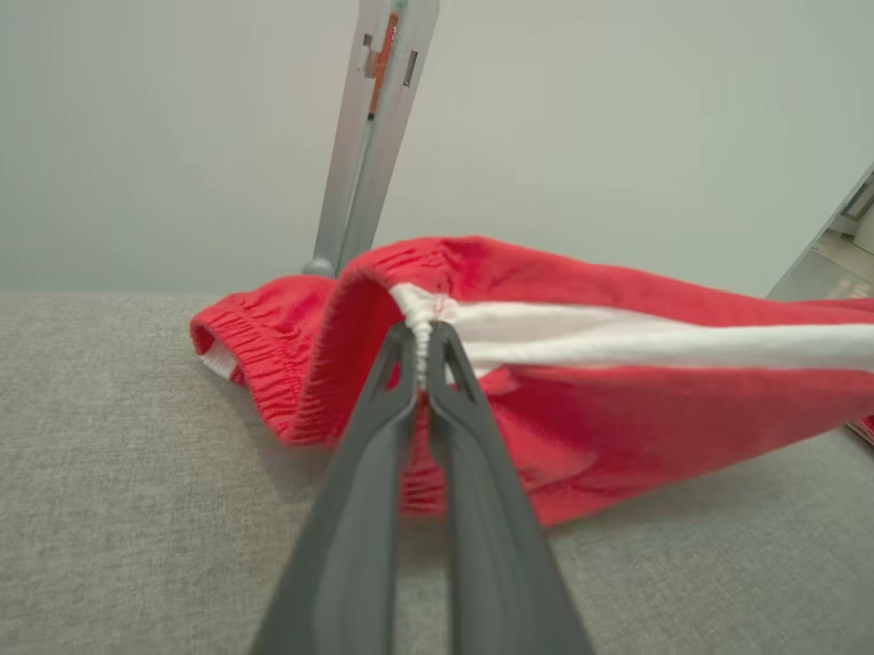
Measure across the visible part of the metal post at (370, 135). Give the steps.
True size ≈ 7.6 cm
Edges: (337, 129), (401, 142)
Apparent size = sqrt((401 - 337)^2 + (142 - 129)^2) = 65 px
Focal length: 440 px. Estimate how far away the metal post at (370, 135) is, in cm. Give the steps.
Distance = focal length * true size / apparent size = 440 * 7.6 / 65 = 51.4 cm
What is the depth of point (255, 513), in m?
0.150
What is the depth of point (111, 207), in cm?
46.4
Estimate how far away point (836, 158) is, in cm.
78.7
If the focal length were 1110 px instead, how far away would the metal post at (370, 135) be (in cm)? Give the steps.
Distance = focal length * true size / apparent size = 1110 * 7.6 / 65 = 129.8 cm
